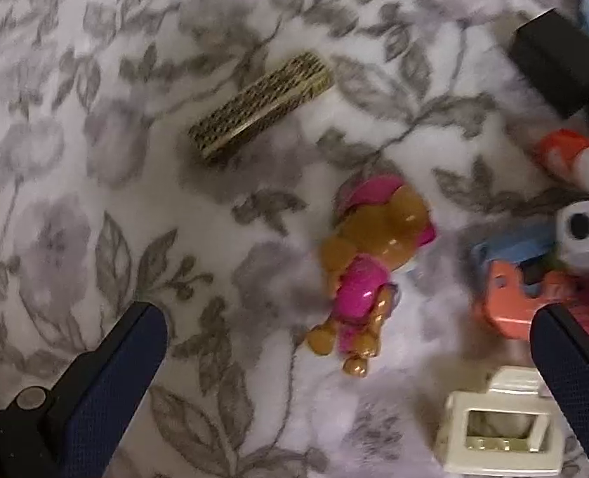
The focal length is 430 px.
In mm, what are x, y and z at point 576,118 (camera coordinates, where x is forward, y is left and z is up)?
(194, -155, 63)

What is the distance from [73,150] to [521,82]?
0.273m

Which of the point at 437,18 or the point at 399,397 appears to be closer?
the point at 399,397

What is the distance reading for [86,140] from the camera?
0.798 feet

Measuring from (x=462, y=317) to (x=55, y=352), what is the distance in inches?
8.52

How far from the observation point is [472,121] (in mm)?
205

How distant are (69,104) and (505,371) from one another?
294 millimetres

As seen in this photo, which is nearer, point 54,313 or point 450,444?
point 450,444

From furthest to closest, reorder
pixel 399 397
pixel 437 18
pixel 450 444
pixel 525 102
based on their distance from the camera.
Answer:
1. pixel 437 18
2. pixel 525 102
3. pixel 399 397
4. pixel 450 444

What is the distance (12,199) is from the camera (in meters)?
0.244

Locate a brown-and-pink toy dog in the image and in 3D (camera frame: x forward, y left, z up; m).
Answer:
(372, 262), at (0.163, -0.030, -0.009)

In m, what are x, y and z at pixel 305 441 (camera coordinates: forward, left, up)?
(0.183, -0.003, -0.093)

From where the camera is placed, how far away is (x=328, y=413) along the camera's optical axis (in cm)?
18.5

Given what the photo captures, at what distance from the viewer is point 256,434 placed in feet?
0.614

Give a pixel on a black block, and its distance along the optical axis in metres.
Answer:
[561,62], 0.174 metres

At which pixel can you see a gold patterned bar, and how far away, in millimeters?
(260, 108), 212 millimeters

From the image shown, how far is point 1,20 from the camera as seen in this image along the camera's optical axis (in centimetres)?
30.6

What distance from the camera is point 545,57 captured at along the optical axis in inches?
7.10

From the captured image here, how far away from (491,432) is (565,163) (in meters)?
0.127

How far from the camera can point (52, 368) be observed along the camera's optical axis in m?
0.212
